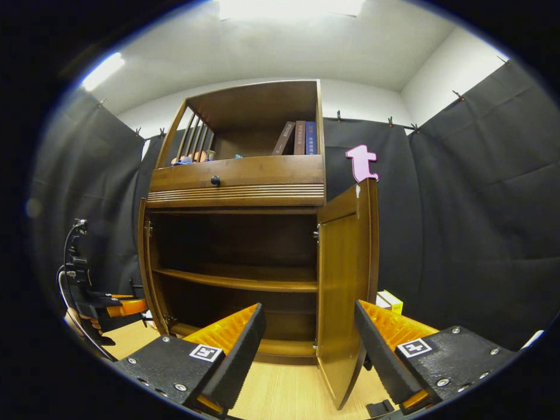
What's the distance to the spot at pixel (343,149) from the camera position (centimetres)?
=> 106.8 centimeters
Need the closer of the spot at pixel (460,256) and the spot at pixel (334,148) to the camera.
=> The spot at pixel (460,256)
whats closer to the camera the spot at pixel (226,185) or the spot at pixel (460,162)
=> The spot at pixel (226,185)
What's the camera depth reading for the spot at pixel (450,258) (centimetres)?
=> 65.2 centimeters
How far away does the spot at pixel (377,145) sit from the point where this was shot (centimetres)?
=> 107.9 centimeters
